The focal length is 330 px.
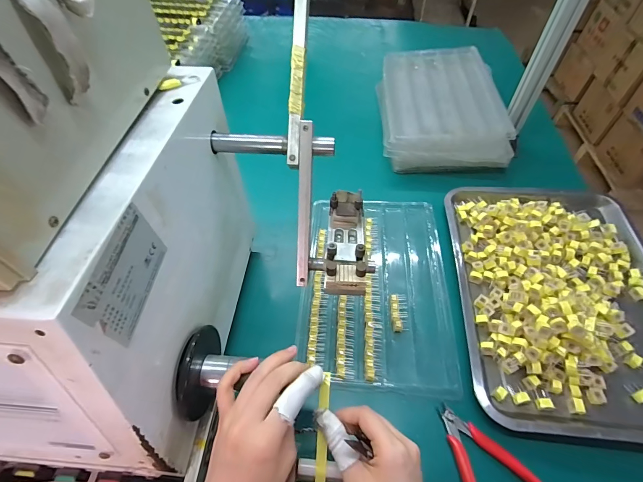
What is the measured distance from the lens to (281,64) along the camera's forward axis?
39.98 inches

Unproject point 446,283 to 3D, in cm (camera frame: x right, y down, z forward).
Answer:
(18.7, 6.4, 50.0)

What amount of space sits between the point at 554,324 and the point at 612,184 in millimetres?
1449

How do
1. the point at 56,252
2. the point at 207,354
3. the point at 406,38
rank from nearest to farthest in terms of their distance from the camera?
1. the point at 56,252
2. the point at 207,354
3. the point at 406,38

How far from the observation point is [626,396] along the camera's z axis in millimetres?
406

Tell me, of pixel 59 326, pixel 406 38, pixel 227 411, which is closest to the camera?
pixel 59 326

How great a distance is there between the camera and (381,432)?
0.927 feet

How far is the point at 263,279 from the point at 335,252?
0.805ft

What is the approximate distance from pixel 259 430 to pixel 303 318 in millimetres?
219

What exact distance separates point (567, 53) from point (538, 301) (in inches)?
80.23

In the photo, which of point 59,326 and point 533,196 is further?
point 533,196

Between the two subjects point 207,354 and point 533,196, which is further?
point 533,196

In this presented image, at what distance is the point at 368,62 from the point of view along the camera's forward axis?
0.93 metres

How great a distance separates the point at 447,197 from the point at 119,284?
0.51m

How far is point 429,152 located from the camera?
1.954ft

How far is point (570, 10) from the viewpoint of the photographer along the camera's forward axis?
1.597ft

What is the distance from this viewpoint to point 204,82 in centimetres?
32.6

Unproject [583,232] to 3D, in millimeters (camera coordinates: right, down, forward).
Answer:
(396, -12, 504)

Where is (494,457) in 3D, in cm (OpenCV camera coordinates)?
(19.3, 24.1, 37.2)

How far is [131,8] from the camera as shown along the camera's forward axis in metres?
0.26

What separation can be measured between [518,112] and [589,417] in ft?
1.64

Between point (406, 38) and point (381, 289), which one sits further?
point (406, 38)

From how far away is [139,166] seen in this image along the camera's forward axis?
242mm
